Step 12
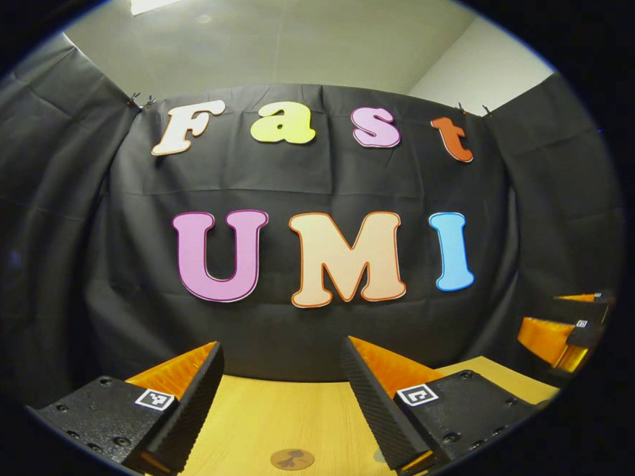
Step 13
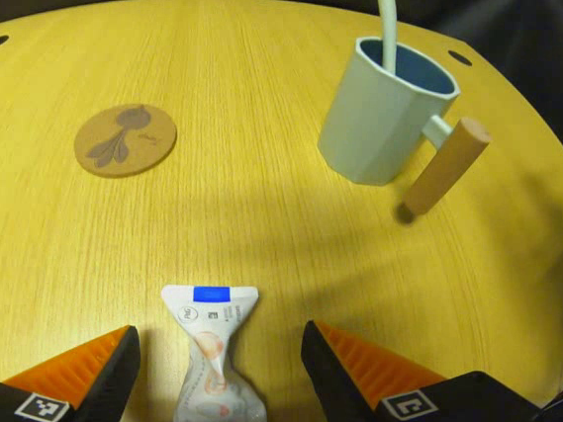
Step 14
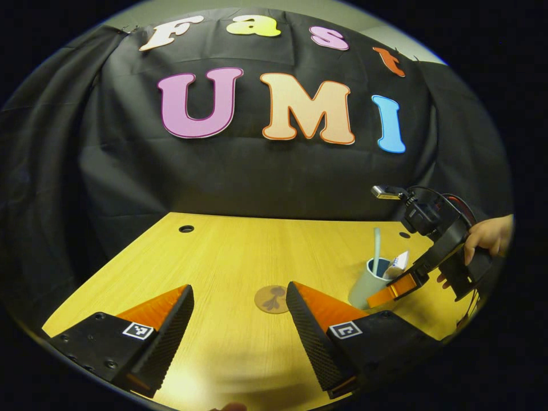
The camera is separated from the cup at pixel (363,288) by 278 mm.
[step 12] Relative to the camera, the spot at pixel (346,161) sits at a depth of 745 mm.
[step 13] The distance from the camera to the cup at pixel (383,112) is 182 mm.
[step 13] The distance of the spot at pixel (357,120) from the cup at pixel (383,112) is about 22 mm.
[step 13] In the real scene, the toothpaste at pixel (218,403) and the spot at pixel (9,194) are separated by 216 mm, point to point.
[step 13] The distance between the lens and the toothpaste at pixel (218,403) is 119 mm.
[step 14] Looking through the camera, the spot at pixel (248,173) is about 615 mm away.
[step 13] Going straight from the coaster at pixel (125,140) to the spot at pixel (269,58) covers 216 mm.
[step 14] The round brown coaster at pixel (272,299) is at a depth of 311 mm.
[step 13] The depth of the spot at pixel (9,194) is 171 mm.
